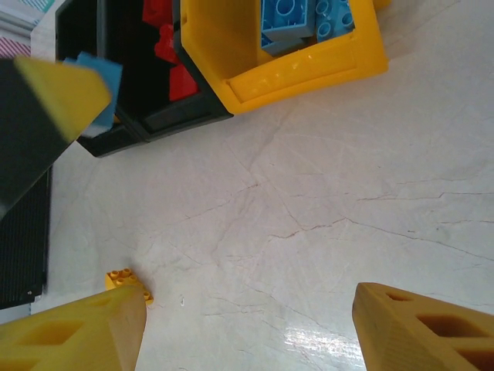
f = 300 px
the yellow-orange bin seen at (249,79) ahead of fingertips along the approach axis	15.9 centimetres
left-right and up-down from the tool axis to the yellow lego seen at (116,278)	left by 15.9 centimetres, down by 19.3 centimetres
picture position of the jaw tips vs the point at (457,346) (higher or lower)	higher
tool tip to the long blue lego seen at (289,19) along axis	16.4 centimetres
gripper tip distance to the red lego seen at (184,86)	23.1 centimetres
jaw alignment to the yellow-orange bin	right by 0.2 centimetres, up by 4.6 centimetres
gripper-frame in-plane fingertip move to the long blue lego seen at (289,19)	right by 2.8 centimetres, up by 8.4 centimetres
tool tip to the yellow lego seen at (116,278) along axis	21.5 centimetres
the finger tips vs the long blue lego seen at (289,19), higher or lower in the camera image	lower
